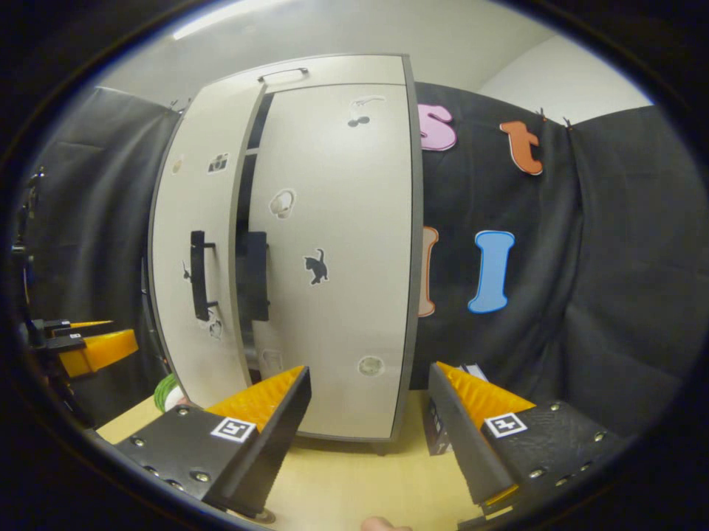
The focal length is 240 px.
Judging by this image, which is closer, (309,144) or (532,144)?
(309,144)

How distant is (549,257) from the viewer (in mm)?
593

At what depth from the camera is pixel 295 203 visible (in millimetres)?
347

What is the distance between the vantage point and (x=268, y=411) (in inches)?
3.43

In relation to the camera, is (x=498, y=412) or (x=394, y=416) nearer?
(x=498, y=412)

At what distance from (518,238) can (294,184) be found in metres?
0.679

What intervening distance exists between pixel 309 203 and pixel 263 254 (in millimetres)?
114

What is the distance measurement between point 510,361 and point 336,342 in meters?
0.740

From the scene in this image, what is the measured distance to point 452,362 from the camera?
705 mm

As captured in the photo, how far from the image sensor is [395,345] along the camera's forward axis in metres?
0.351

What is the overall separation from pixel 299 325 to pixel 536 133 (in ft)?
3.484

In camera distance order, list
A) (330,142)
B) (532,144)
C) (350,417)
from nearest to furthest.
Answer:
1. (330,142)
2. (350,417)
3. (532,144)

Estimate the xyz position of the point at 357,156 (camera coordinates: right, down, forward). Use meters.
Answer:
(0.002, -0.193, 0.332)

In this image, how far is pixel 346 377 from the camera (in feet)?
1.196

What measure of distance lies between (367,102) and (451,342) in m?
0.784

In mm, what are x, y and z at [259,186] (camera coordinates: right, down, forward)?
(-159, -150, 351)

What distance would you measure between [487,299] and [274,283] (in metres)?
0.640

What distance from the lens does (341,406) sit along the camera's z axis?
37.3 cm

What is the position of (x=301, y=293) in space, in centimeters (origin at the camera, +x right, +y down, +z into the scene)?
(-8.2, 4.9, 35.8)

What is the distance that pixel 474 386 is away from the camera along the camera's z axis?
102mm

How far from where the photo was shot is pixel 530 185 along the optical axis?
1.933 ft

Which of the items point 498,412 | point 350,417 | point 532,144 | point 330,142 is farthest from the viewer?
point 532,144

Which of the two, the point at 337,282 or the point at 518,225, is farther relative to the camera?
the point at 518,225
